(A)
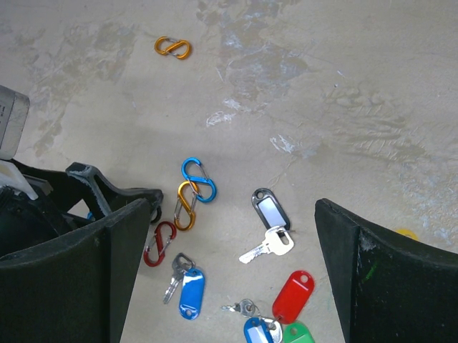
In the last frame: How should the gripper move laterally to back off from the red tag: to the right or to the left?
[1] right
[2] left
2
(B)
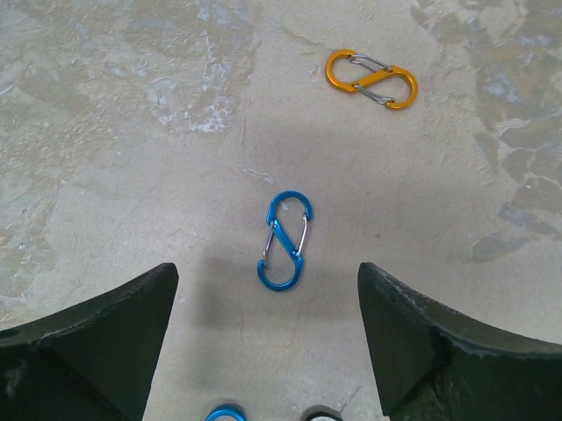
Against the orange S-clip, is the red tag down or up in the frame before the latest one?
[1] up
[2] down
2
